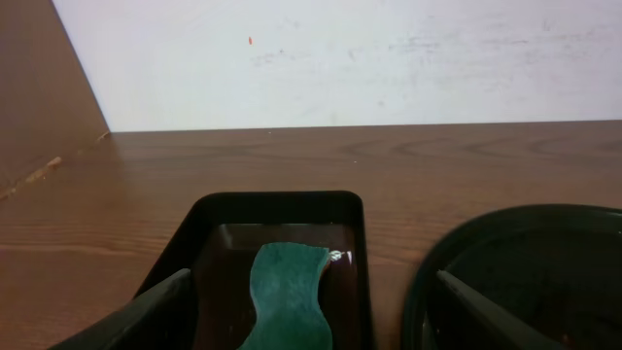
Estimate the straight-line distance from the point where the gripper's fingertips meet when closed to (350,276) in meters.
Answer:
0.22

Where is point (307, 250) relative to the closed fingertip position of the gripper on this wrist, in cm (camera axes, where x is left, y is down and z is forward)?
(0.4, 3.6, 20.1)

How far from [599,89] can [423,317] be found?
55.5cm

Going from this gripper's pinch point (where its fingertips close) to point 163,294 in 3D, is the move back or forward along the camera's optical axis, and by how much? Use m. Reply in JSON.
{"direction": "back", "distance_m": 0.019}

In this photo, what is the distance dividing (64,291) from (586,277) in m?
0.50

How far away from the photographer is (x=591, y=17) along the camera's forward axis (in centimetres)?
48.0

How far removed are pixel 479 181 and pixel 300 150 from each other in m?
0.28

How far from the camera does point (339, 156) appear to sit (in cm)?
51.4

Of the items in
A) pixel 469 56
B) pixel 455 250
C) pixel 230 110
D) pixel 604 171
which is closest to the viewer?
pixel 455 250

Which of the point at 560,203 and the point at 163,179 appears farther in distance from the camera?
the point at 163,179

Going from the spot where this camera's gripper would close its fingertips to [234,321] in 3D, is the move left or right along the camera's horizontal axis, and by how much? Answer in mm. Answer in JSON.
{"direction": "left", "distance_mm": 68}

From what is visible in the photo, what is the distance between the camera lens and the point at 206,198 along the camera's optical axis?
372 millimetres

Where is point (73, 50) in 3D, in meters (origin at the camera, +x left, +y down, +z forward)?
(0.459, -0.241, 0.597)

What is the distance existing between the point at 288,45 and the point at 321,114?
0.453 ft

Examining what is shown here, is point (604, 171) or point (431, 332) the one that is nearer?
point (431, 332)

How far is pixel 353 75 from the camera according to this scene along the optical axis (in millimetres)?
559

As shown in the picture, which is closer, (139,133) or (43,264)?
(43,264)

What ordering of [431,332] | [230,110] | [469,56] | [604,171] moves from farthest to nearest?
[230,110] → [469,56] → [604,171] → [431,332]

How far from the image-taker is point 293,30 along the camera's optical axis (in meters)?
0.53

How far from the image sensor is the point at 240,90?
0.60 metres

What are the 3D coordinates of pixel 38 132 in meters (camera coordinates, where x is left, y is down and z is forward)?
(0.481, -0.075, 0.546)

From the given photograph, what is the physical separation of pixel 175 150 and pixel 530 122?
0.66 metres

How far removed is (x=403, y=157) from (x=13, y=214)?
58.7 cm

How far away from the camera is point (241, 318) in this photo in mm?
277

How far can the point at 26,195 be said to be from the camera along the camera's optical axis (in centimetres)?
49.6

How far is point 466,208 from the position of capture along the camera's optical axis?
0.38 metres

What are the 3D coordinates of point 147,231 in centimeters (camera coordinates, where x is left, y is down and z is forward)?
(20.8, 7.0, 39.3)
